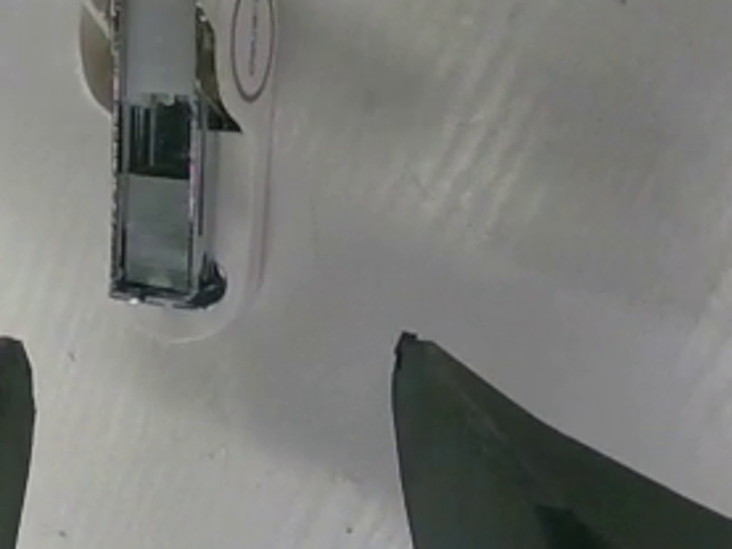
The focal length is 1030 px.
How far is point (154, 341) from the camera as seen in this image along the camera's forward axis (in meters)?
0.190

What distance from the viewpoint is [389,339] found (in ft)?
0.594

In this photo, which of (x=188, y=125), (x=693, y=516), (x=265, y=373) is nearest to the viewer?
(x=693, y=516)

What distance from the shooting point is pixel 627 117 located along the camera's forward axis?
16.9cm

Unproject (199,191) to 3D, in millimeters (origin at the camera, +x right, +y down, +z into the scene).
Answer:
(-27, -14, 167)

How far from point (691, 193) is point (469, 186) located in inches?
1.35

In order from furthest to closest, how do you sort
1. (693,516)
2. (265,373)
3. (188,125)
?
(265,373), (188,125), (693,516)

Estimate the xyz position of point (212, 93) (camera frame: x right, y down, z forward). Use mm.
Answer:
(-25, -29, 163)

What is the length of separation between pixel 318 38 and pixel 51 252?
2.58 inches

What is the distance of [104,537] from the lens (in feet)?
0.649

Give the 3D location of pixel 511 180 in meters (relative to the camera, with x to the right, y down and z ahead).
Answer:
(0.023, -0.016, 0.174)

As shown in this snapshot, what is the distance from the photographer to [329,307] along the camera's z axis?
0.599 feet

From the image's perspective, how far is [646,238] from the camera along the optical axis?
0.560 feet

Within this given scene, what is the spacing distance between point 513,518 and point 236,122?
92mm

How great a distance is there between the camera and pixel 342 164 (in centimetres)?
17.9

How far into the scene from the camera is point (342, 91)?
0.177m

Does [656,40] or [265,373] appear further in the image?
[265,373]

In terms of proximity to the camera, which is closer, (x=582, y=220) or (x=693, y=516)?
(x=693, y=516)

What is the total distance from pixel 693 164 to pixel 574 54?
0.083 feet

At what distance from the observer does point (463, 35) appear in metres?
0.172

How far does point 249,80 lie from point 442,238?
42mm

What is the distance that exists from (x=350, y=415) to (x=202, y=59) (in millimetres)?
68

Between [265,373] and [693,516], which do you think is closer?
[693,516]
